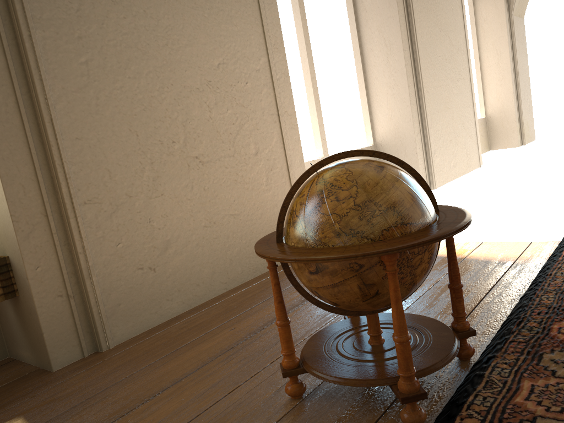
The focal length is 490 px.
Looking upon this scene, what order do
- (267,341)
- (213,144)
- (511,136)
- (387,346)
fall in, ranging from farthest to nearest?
1. (511,136)
2. (213,144)
3. (267,341)
4. (387,346)

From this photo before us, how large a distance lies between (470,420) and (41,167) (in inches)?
147

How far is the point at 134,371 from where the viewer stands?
3.87 meters

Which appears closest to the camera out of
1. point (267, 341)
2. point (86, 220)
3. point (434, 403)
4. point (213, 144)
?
point (434, 403)

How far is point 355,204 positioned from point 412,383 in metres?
0.95

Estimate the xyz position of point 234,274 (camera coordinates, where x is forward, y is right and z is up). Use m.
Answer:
(5.72, -0.56, -0.62)

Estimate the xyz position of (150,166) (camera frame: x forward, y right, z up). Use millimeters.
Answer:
(4873, -1316, 551)

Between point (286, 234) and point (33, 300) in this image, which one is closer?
point (286, 234)

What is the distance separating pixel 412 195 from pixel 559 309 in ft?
5.79

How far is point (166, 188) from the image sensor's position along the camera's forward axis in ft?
16.5

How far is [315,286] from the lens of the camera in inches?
108

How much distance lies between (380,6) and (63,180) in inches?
305

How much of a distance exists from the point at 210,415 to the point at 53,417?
119 centimetres

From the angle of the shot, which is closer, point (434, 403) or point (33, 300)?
point (434, 403)

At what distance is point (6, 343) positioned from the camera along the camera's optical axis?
4703 mm

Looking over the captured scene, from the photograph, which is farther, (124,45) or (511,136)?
(511,136)

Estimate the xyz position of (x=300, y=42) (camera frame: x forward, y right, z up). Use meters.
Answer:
(8.70, 0.33, 3.18)

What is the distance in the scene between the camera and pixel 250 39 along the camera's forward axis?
19.9 feet

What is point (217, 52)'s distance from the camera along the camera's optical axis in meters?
5.64

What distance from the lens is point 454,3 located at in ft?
38.2

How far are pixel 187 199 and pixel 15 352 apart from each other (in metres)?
2.20

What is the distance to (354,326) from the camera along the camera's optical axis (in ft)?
11.0

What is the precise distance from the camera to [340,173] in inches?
106
